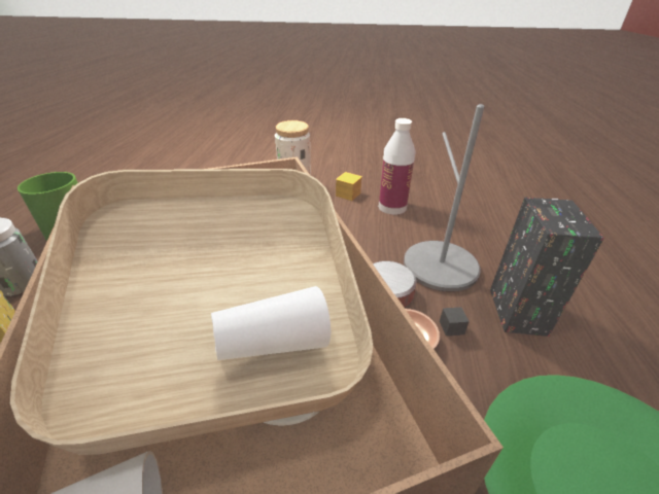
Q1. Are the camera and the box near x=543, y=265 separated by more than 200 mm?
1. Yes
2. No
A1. 1

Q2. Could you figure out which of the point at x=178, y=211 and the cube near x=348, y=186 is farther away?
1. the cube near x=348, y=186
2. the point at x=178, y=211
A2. 1

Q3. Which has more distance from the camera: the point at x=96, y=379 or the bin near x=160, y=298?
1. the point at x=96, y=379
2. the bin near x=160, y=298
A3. 2

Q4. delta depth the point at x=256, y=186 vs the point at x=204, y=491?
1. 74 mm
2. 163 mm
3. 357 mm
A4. 2

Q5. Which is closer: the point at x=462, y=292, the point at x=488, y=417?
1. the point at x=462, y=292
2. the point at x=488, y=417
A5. 2

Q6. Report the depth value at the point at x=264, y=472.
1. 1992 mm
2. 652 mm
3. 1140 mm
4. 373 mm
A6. 4

